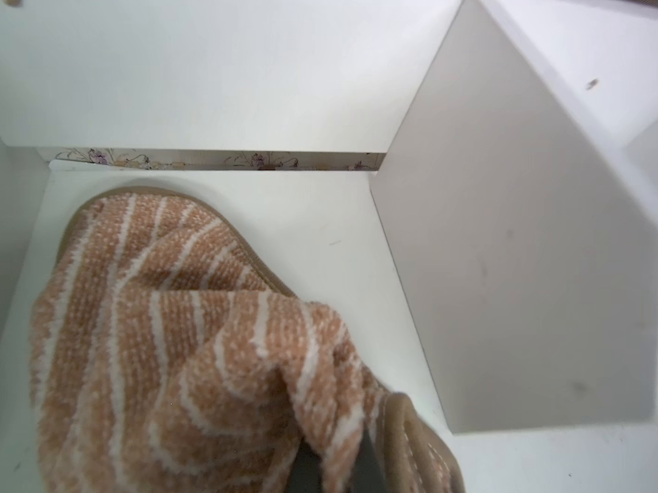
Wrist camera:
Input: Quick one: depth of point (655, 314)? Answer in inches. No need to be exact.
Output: 3in.
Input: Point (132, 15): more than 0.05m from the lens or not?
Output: Yes.
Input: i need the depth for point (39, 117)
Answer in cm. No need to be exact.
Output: 13cm.
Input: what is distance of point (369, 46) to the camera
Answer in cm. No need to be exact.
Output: 13cm.
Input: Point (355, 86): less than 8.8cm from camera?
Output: No.
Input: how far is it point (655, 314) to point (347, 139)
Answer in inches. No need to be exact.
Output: 5in.
